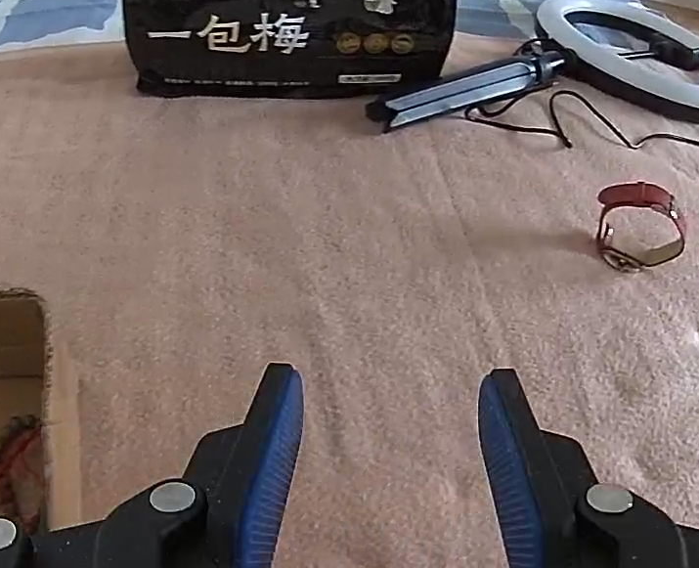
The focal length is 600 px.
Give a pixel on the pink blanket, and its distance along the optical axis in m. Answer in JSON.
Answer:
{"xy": [385, 280], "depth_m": 0.330}

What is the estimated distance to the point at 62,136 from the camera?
1.249 feet

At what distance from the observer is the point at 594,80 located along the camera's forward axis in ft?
1.66

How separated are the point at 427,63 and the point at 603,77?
19.3cm

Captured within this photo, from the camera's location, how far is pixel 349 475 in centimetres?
25.5

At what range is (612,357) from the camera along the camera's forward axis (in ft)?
1.01

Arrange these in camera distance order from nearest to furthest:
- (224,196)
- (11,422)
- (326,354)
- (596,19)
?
(11,422) → (326,354) → (224,196) → (596,19)

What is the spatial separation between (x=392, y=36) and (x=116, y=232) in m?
0.23

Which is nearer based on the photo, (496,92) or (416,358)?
(416,358)

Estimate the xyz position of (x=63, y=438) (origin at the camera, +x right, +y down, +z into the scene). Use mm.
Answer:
(-109, 60, 206)

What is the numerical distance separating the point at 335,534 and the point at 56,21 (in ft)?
1.73

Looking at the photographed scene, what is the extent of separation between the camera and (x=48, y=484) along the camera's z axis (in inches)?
6.82

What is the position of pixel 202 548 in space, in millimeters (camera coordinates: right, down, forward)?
(-20, 36, 75)

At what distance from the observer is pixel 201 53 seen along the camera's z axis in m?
0.40

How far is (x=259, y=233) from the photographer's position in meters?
0.34

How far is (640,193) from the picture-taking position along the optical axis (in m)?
0.33

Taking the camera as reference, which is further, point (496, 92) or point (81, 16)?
point (81, 16)

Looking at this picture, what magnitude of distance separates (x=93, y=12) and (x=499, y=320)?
0.48 meters
